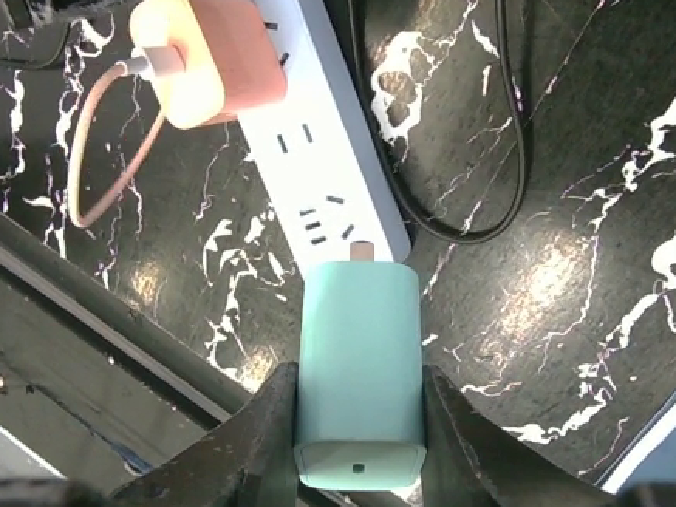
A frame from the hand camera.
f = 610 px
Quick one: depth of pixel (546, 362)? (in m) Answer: 0.254 meters
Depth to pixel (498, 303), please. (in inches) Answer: 10.1 inches
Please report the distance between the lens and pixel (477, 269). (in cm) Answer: 25.6 centimeters
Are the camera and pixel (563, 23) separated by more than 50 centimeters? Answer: nope
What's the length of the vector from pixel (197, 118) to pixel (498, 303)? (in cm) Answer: 14.2 centimeters
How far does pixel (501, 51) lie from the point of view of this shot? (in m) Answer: 0.228 meters
